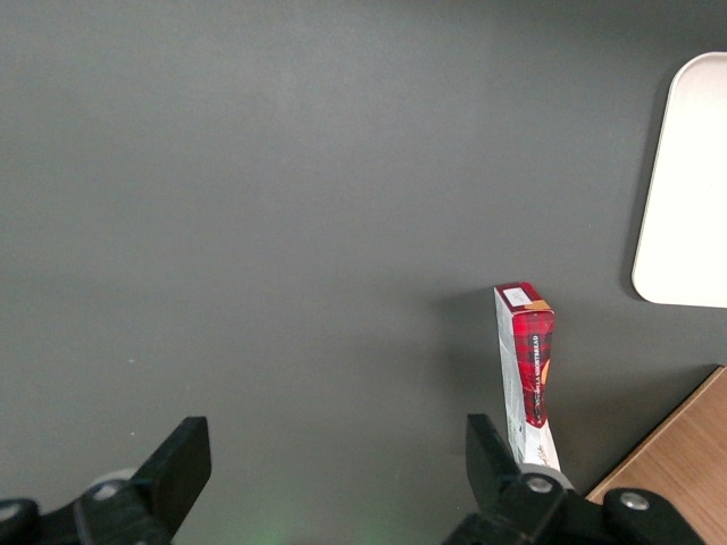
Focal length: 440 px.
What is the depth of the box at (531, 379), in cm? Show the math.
Actual size ~ 19.5 cm
Opposite edges: (522, 283), (540, 465)
Size in the image = sqrt((540 - 522)**2 + (465 - 283)**2) = 183 px
Depth = focal length * actual size / size in the image = 440 * 19.5 / 183 = 46.9 cm
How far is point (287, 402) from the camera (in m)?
0.587
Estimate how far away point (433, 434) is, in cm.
58.3
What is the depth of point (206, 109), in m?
0.500
